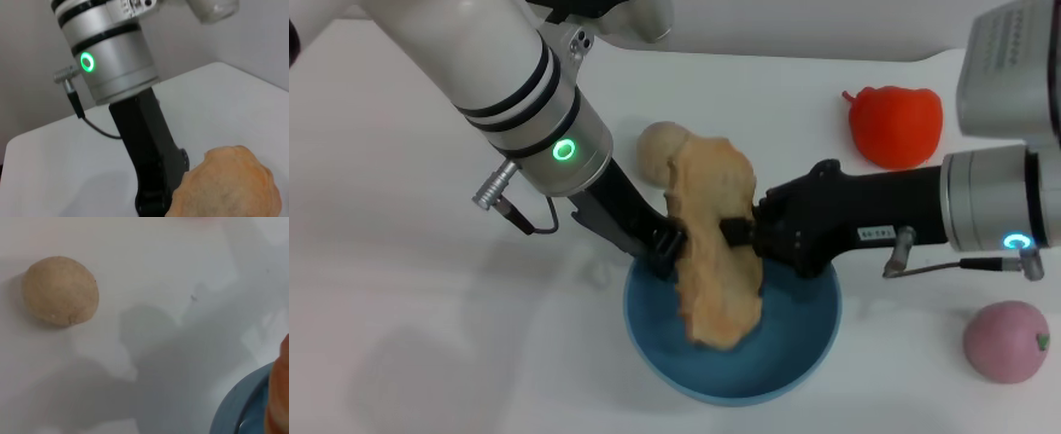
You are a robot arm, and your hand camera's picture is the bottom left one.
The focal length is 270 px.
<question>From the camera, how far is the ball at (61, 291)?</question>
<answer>8.5 inches</answer>
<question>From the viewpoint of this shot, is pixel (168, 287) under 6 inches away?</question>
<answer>Nope</answer>
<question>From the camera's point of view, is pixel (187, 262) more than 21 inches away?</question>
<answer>Nope</answer>
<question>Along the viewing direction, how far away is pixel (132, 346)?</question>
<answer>10.6 inches</answer>
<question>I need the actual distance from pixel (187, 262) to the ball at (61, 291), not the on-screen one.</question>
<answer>6.2 inches</answer>
